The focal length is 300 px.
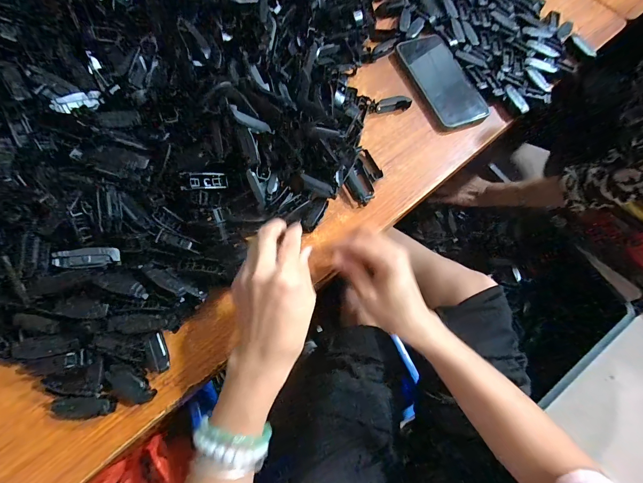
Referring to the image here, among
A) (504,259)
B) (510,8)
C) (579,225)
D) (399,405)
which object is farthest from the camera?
(504,259)

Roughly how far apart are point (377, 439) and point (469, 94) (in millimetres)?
497

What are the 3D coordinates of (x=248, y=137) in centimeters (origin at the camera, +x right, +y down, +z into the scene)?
(-7.7, -10.9, 31.7)

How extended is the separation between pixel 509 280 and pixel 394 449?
0.545 m

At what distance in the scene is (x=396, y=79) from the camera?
0.455 metres

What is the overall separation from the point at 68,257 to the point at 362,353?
37.2 centimetres

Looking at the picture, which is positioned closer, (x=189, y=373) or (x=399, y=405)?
(x=189, y=373)

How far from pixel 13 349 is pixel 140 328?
11.9cm

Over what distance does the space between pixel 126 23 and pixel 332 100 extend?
0.248 metres

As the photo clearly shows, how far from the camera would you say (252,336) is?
0.244 m

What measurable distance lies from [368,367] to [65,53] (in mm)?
542

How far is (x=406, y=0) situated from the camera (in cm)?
49.6

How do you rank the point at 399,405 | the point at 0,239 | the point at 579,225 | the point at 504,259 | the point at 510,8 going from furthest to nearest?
the point at 504,259 → the point at 579,225 → the point at 510,8 → the point at 399,405 → the point at 0,239

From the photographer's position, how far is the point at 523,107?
1.381 ft

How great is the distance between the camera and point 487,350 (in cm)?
39.0

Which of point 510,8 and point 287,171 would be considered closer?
point 287,171

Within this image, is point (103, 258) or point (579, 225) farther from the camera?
point (579, 225)

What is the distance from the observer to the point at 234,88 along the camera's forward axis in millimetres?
314

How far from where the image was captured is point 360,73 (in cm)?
45.1

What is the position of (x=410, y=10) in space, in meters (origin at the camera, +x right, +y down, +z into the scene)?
(0.142, -0.369, 0.482)

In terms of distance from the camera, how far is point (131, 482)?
65.3 cm

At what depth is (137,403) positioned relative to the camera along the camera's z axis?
0.922 feet

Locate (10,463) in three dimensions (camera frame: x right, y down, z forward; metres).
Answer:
(-0.276, 0.198, 0.268)
